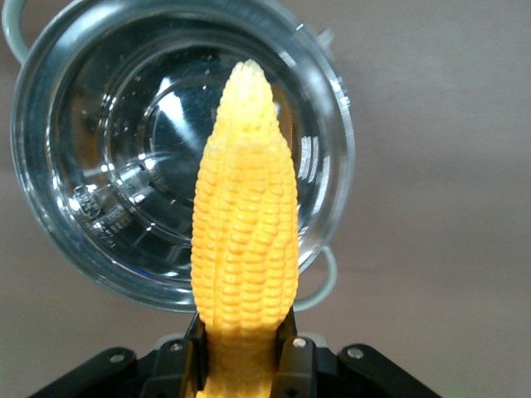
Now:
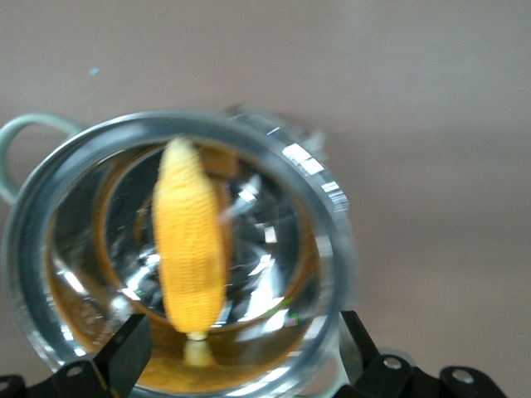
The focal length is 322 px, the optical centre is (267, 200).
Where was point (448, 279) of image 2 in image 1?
[436, 221]
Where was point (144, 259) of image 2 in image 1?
[142, 160]
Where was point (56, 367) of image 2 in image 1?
[49, 234]
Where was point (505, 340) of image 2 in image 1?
[484, 287]
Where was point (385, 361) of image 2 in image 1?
on the gripper
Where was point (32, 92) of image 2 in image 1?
out of view
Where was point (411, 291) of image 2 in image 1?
[399, 229]
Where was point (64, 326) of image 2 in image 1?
[59, 199]
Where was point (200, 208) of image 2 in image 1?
moved
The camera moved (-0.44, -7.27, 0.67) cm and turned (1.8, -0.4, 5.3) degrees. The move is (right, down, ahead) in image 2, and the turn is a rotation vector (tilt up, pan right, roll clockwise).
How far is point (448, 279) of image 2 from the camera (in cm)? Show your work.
Match in image 1: (436, 221)
Lens distortion: small
Corrected for the turn = (436, 221) rotated by (-1.8, 0.4, -5.3) degrees = (441, 215)
Disparity in y = 215 − 279 = -64 px
Pixels from centre = 215 − 200 = 15 px
Depth = (focal length × move down − pixels from centre × move ahead) ÷ disparity = (322 × (-7.27) − 15 × 0.67) ÷ (-64) = (-2340.94 − 10.05) ÷ (-64) = -2350.99 ÷ (-64) = 36.7 cm
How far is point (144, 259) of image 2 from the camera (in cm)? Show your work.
Match in image 1: (142, 160)
Lens distortion: small
Corrected for the turn = (142, 160) rotated by (-1.8, 0.4, -5.3) degrees = (142, 182)
Disparity in y = 182 − 259 = -77 px
Pixels from centre = 182 − 200 = -18 px
Depth = (focal length × move down − pixels from centre × move ahead) ÷ disparity = (322 × (-7.27) − (-18) × 0.67) ÷ (-77) = (-2340.94 − (-12.06)) ÷ (-77) = -2328.88 ÷ (-77) = 30.2 cm
